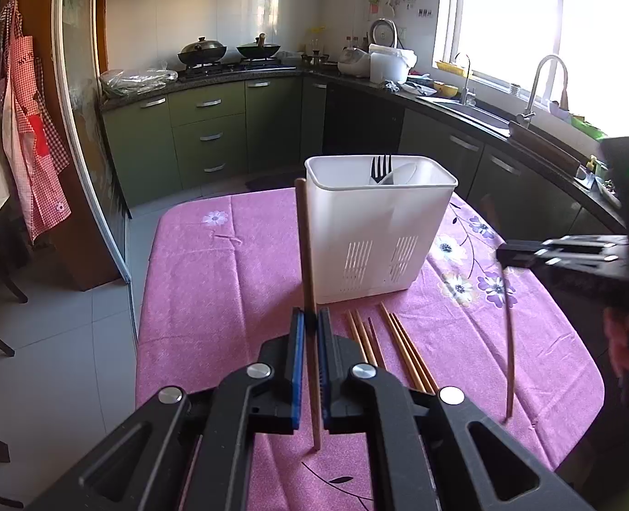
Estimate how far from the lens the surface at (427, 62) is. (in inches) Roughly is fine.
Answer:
52
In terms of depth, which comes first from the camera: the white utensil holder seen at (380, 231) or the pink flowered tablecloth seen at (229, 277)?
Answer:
white utensil holder
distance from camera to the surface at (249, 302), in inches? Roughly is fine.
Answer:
13
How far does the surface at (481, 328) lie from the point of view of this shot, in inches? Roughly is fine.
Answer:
12
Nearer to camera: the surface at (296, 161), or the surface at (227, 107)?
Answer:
surface at (227, 107)
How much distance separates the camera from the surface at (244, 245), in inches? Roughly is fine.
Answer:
16
